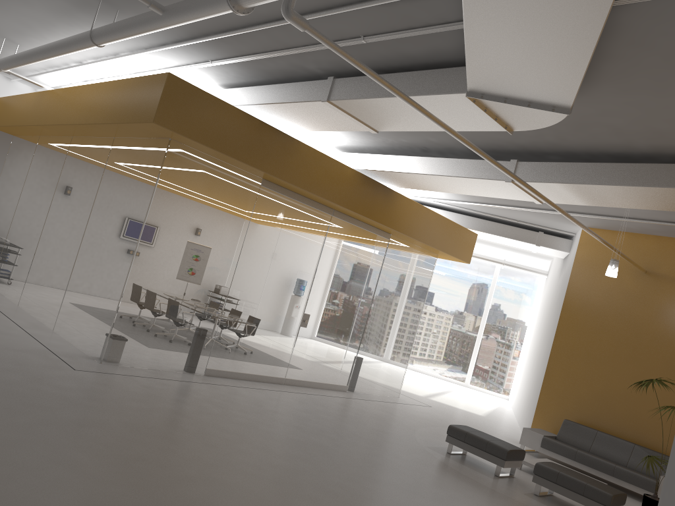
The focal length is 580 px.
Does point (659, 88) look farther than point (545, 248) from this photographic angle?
No

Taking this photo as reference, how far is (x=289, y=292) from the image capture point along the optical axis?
1025 centimetres

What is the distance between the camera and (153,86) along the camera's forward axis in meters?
7.79

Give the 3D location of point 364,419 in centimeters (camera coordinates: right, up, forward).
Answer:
(43, -268, 942)

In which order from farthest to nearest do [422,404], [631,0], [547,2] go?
[422,404] > [631,0] > [547,2]

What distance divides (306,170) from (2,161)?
8350mm

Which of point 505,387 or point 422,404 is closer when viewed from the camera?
point 422,404

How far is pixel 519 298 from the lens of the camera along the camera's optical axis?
775 inches

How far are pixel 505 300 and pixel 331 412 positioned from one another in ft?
39.7

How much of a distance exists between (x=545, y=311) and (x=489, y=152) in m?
7.39

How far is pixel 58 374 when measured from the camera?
6.90 meters

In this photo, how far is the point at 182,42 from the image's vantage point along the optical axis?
307 inches

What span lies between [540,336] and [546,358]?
8.37 ft

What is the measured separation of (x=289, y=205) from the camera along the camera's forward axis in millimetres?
9950

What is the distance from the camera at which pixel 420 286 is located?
42.0ft

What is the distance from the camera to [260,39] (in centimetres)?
704

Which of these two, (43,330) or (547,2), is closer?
(547,2)

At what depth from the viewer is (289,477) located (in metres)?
5.60

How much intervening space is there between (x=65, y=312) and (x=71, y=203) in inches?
80.8

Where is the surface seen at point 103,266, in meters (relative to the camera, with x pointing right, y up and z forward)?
(-3.47, -0.20, 8.69)

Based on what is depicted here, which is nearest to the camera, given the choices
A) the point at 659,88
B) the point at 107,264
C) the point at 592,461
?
the point at 659,88

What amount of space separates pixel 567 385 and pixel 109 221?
8826 millimetres

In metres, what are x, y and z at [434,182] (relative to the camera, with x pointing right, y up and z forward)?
(1.61, 1.16, 9.68)
